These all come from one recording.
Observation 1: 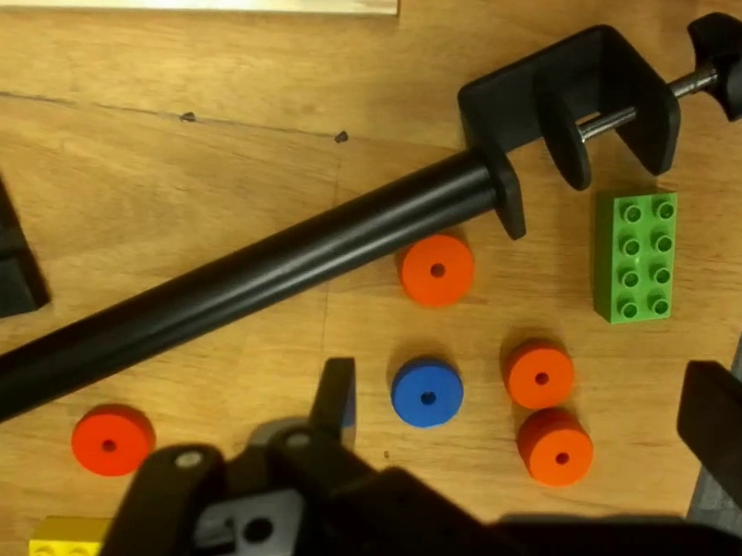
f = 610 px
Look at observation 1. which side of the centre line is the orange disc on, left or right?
right
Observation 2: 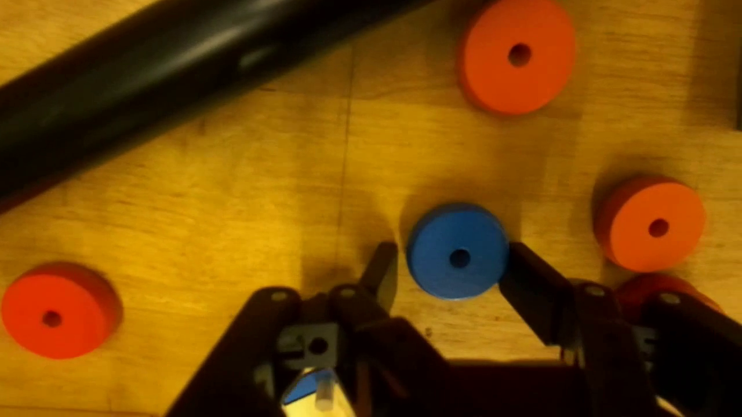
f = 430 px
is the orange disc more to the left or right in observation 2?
right
